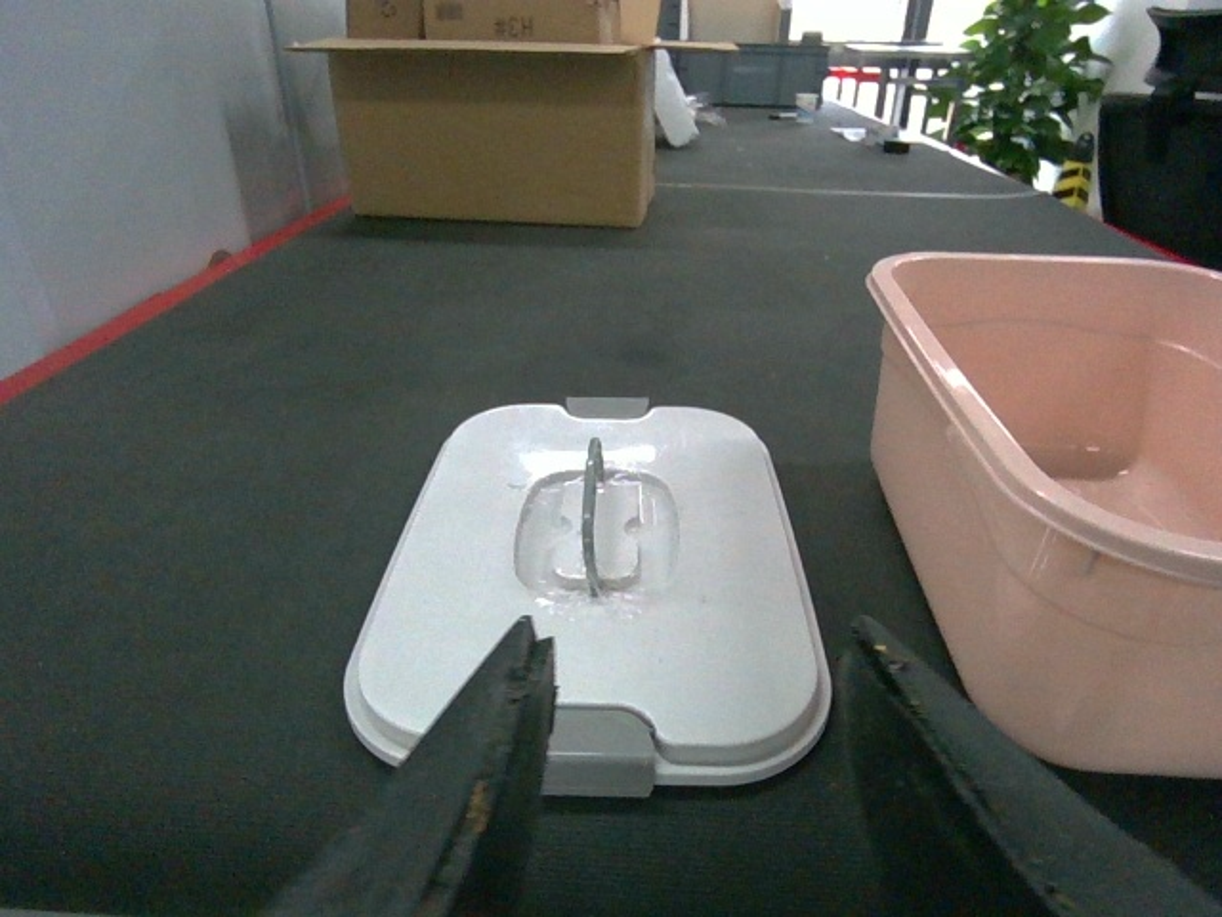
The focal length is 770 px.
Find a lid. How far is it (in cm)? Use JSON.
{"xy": [621, 526], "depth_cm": 46.8}
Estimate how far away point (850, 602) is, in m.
0.432
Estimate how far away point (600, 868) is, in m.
0.304
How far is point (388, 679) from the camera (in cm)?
36.0
